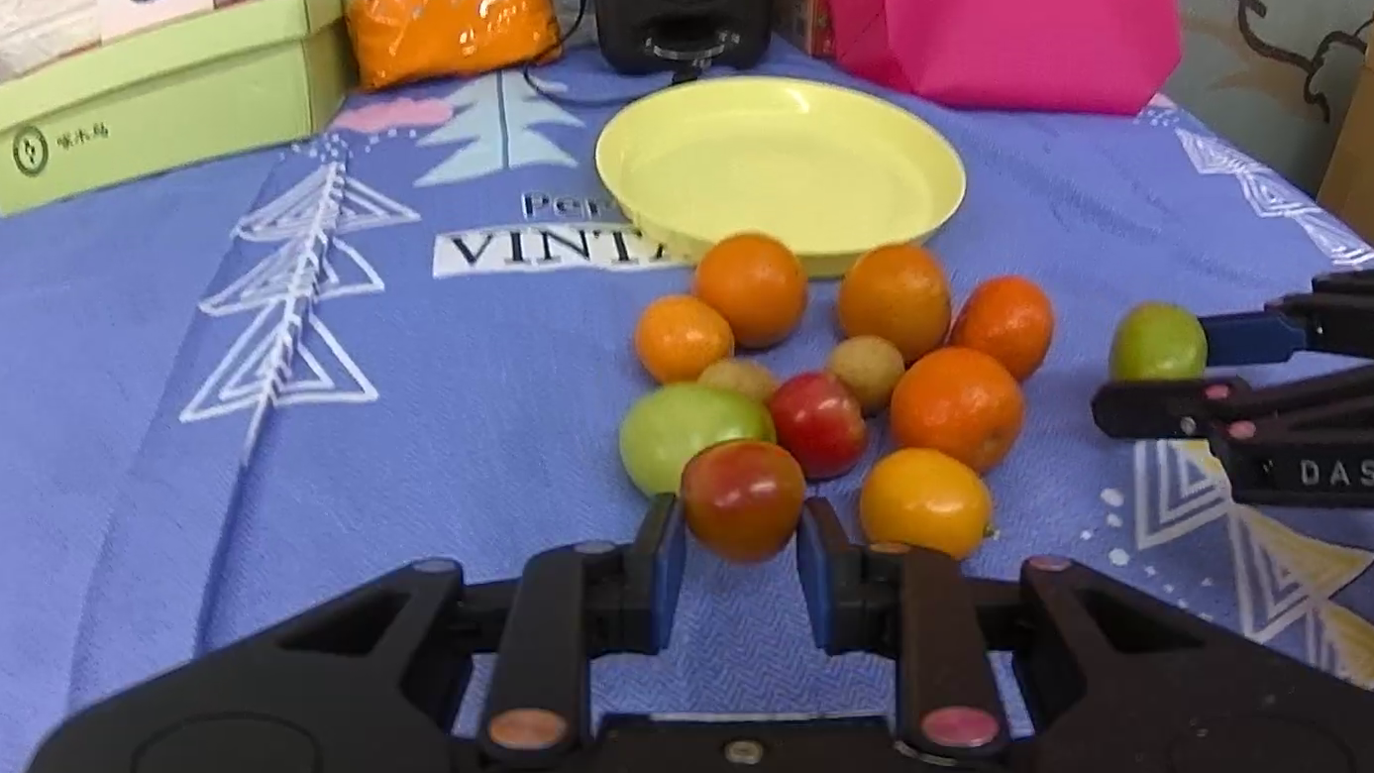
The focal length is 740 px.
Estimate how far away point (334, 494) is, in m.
0.197
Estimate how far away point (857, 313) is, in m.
0.261
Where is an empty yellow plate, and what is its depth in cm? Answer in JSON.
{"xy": [780, 166], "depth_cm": 38.3}
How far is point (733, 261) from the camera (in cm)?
26.5
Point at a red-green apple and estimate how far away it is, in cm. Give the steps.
Position in the image: (742, 499)
Opposite edges: (742, 440), (742, 563)
Size in the image = 563 − 440 = 123 px
True size ≈ 2.6 cm
Distance from the camera = focal length × true size / size in the image = 740 × 2.6 / 123 = 15.6 cm
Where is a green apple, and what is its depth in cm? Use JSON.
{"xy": [1158, 341], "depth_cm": 21.3}
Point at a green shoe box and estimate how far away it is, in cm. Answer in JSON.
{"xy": [158, 97], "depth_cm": 33.2}
